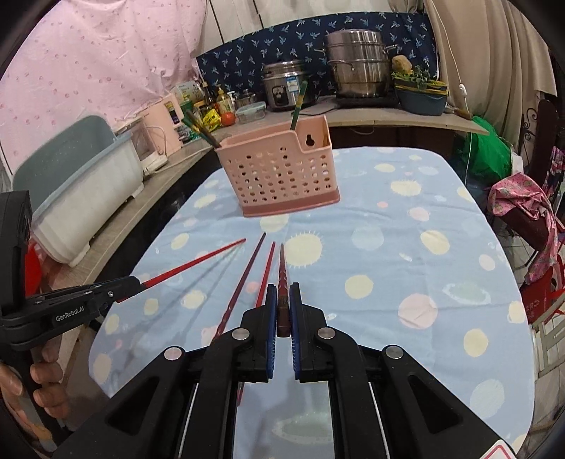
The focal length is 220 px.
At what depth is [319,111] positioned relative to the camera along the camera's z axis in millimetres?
820

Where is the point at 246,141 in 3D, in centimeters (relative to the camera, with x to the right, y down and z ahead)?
(-5.8, -14.5, 30.8)

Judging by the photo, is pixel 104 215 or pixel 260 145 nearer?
pixel 260 145

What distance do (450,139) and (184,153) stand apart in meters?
1.073

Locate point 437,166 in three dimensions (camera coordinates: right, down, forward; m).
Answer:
(0.360, -0.166, 0.401)

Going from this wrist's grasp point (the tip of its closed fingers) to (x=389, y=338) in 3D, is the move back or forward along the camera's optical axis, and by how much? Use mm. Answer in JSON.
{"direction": "forward", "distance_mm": 63}

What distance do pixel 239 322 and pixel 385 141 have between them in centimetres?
84.3

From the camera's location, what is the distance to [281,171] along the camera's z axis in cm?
34.2

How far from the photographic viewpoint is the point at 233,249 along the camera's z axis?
358 mm

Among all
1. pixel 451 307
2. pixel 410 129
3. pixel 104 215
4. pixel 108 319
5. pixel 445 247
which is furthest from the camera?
pixel 410 129

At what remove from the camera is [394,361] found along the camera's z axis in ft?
0.188

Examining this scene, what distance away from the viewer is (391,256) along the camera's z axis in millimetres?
265

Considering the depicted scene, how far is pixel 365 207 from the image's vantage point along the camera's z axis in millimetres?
347

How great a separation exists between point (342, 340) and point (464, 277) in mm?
250

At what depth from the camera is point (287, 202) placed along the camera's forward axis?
38.5 cm

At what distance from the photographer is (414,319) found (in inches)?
7.73

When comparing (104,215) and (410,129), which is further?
(410,129)

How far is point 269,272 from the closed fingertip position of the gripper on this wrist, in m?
0.175

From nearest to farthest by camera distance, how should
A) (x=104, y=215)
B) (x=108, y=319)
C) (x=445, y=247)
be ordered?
(x=445, y=247) → (x=108, y=319) → (x=104, y=215)

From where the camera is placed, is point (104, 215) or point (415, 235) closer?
point (415, 235)

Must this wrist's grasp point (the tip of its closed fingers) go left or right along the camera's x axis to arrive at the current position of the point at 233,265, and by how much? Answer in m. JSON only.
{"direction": "left", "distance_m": 0.079}

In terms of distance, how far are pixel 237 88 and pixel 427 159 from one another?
1255mm

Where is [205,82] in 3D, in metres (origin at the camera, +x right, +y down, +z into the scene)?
(-0.463, -0.911, 0.987)

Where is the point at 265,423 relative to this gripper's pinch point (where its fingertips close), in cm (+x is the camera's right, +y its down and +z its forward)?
(-2.0, 14.8, 2.8)

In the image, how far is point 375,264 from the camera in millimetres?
264

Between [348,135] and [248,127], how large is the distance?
1.385 ft

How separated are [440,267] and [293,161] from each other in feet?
0.865
